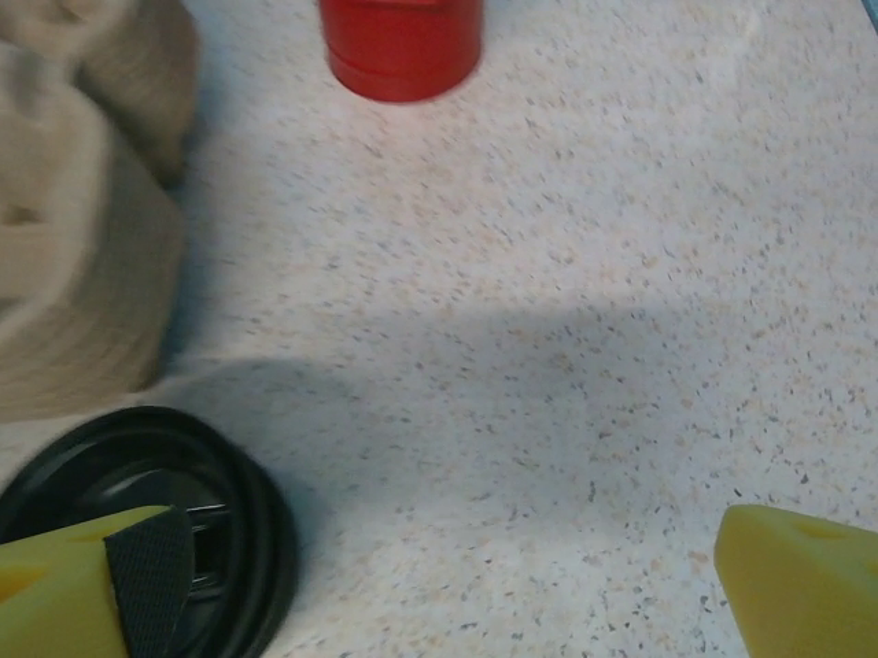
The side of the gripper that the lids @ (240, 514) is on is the left.
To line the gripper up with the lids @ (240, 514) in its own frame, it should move 2.3 inches to the left and 1.6 inches down.
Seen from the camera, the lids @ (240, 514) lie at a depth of 6.0 inches.
